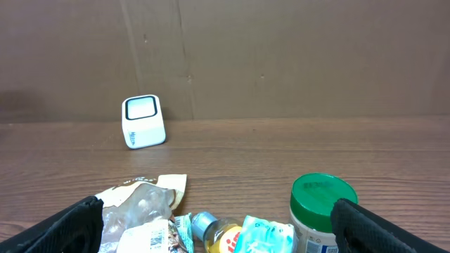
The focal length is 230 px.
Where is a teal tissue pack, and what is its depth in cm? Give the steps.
Position in the image: (268, 236)
Endpoints: (240, 234), (294, 234)
Span in the image = 294 − 240 = 54 px
Actual span ≈ 5.0 cm
Distance = focal length × actual span ÷ span in the image = 230 × 5.0 ÷ 54 = 21.3 cm
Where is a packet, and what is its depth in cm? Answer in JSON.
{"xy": [141, 201], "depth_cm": 29.5}
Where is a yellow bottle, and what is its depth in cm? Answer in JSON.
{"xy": [218, 232], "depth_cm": 25.8}
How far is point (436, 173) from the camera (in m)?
0.375
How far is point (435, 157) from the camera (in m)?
0.416
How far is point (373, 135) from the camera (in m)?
0.503
